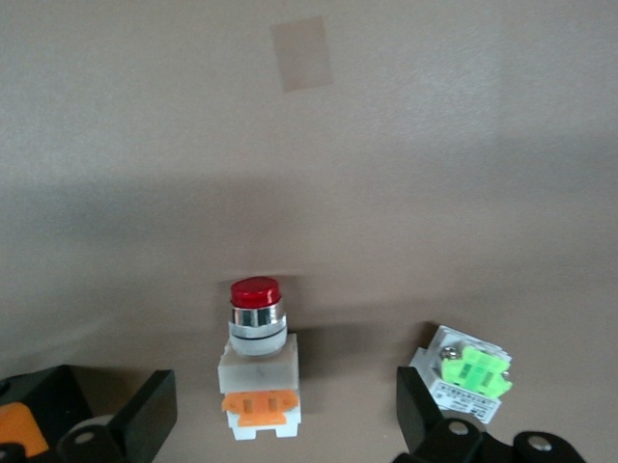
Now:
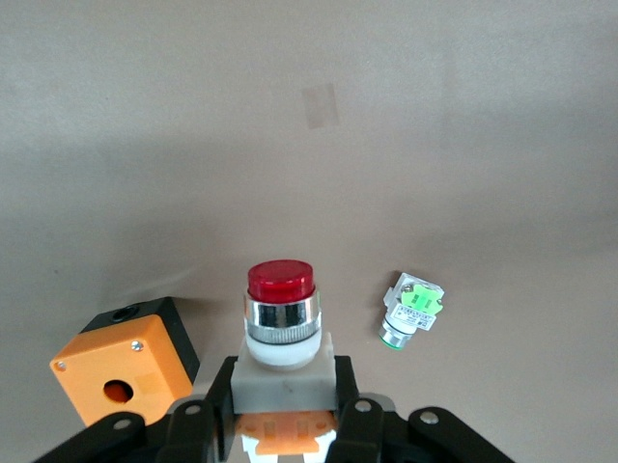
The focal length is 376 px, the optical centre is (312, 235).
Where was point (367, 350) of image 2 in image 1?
[384, 448]
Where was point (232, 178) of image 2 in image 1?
[161, 173]
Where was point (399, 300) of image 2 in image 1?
[437, 372]
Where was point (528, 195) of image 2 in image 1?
out of view
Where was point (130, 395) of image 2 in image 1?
out of view
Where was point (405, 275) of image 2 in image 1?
[444, 329]
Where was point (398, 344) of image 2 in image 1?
hidden
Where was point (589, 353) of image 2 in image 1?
out of view
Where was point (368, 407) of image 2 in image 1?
on the gripper
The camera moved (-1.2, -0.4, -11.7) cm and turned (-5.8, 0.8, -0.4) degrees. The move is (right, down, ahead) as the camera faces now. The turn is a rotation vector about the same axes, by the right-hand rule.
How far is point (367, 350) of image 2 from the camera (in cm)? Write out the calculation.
In image 1: (384, 448)
Lens distortion: small
With the camera's turn undone = (384, 448) rotated by (5.8, -0.8, 0.4) degrees = (374, 400)
Shift in y = 400 - 350 = 50 px
Pixels from centre = 400 - 235 = 165 px
Depth = (focal length * move down - pixels from centre * move ahead) / shift = (376 * (-0.4) - 165 * (-11.7)) / 50 = (-150.4 - (-1930.5)) / 50 = 1780.1 / 50 = 35.6 cm
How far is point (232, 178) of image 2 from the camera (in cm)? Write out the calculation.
In image 1: (161, 173)
Lens distortion: small
With the camera's turn undone = (161, 173) rotated by (5.8, -0.8, 0.4) degrees = (152, 132)
Shift in x = 152 - 232 = -80 px
Pixels from centre = 152 - 312 = -160 px
Depth = (focal length * move right - pixels from centre * move ahead) / shift = (376 * (-1.2) - (-160) * (-11.7)) / (-80) = (-451.2 - 1872) / (-80) = -2323.2 / (-80) = 29.0 cm
